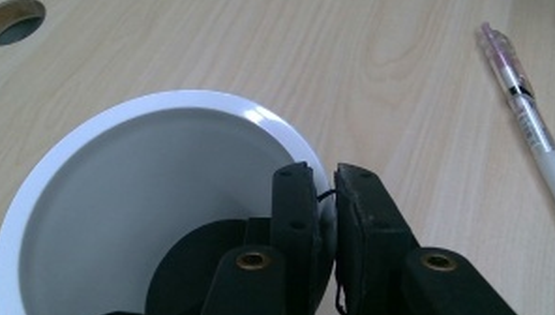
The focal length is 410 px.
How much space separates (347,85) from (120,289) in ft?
0.551

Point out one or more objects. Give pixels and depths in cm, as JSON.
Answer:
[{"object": "white cup", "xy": [77, 197], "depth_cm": 10.3}]

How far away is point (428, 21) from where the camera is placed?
267 millimetres

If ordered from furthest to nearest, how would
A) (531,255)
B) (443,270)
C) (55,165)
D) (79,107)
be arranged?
1. (79,107)
2. (531,255)
3. (55,165)
4. (443,270)

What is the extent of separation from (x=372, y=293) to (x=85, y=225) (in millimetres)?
78

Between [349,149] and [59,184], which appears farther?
[349,149]

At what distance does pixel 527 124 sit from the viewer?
0.211m

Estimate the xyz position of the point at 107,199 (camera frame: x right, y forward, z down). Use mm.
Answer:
(-48, 117, 12)

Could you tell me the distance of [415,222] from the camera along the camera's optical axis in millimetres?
195

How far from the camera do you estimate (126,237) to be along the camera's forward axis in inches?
5.38

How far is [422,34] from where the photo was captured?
26.1cm

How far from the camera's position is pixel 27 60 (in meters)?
0.277

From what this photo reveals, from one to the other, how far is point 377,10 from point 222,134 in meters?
0.204

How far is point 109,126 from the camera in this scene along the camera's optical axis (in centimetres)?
10.0

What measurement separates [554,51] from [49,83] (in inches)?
12.38

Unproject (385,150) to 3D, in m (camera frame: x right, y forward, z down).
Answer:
(0.058, 0.218, -0.003)

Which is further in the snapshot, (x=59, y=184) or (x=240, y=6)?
(x=240, y=6)

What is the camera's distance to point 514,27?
0.848 ft
